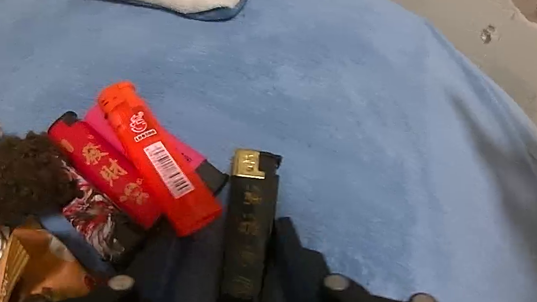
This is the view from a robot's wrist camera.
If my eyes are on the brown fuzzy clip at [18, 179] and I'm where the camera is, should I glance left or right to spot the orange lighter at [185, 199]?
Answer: Right.
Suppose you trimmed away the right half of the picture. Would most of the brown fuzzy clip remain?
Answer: Yes.
